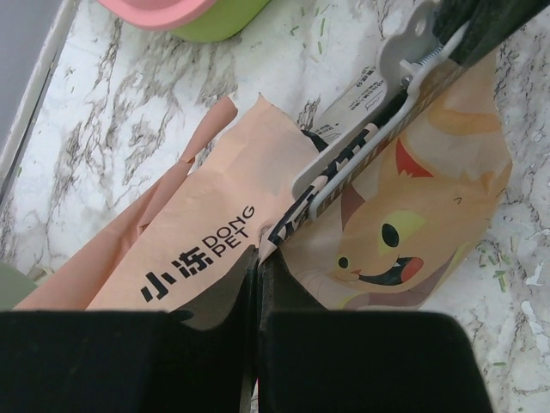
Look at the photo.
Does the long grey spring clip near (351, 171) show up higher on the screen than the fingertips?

yes

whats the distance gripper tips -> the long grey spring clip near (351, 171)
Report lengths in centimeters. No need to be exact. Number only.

5

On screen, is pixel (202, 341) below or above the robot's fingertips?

below

